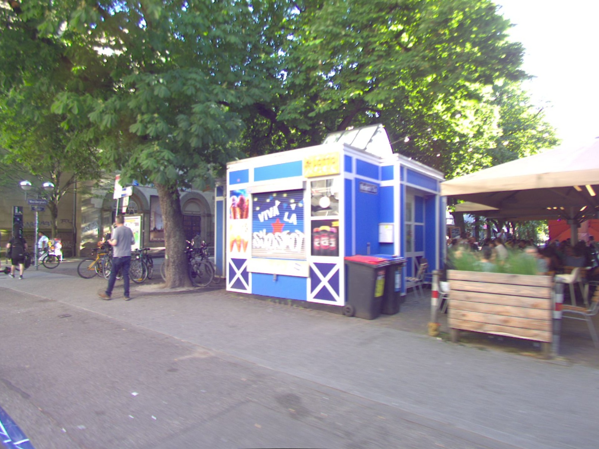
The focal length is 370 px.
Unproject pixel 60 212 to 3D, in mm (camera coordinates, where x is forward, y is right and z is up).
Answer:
(22727, -14828, 703)

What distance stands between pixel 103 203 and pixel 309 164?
833 inches

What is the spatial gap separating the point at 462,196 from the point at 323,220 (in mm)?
3505

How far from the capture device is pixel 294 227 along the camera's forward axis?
754cm

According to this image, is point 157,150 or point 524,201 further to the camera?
point 524,201

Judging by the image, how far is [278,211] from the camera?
25.6 ft

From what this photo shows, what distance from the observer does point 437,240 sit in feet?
33.3

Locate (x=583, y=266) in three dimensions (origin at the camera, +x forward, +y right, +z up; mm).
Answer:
(8740, 6480, -938)

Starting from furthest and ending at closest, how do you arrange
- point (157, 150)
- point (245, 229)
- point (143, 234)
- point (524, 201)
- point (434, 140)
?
point (434, 140) > point (524, 201) > point (143, 234) > point (245, 229) > point (157, 150)

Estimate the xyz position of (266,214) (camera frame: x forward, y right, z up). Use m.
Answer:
(7.98, -0.70, 0.20)

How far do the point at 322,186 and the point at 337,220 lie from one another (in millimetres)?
773

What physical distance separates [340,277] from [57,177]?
18.8 metres

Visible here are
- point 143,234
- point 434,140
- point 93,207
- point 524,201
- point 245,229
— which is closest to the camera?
point 245,229

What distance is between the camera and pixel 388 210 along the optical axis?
808 centimetres

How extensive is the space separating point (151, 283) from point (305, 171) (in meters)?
6.25

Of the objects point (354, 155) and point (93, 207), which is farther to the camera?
point (93, 207)

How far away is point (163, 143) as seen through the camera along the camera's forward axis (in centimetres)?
858

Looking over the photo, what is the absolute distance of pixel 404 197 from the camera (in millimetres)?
8139

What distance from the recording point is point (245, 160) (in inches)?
331

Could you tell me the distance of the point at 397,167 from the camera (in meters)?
7.96

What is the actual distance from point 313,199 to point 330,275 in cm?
145

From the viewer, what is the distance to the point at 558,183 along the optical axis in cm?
609

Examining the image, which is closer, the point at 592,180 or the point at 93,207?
the point at 592,180
